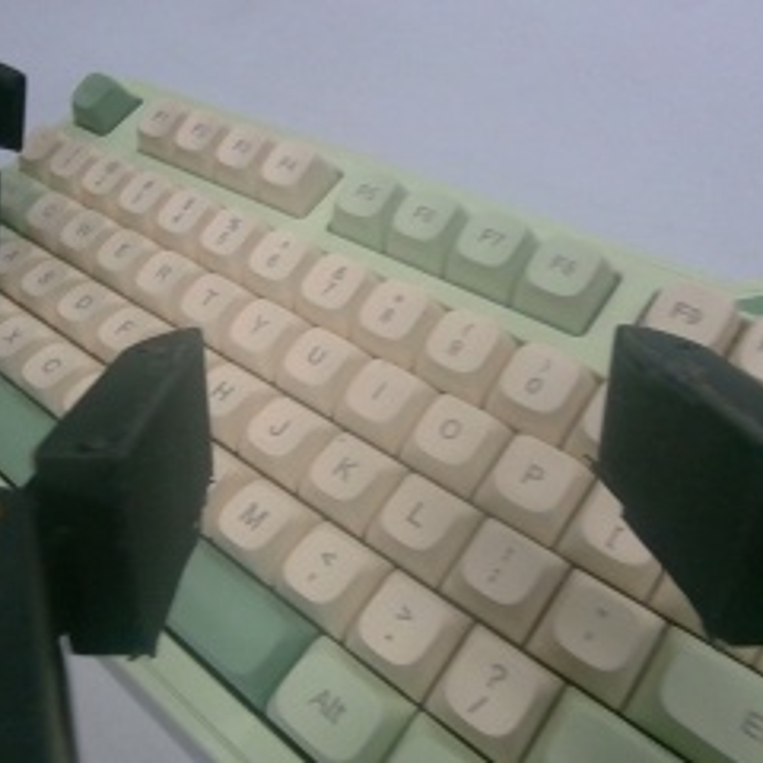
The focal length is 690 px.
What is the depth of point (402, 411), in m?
0.149
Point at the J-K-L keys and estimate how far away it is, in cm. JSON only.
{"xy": [408, 478], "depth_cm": 14.2}
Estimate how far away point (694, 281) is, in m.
0.156
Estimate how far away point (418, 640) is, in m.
0.122
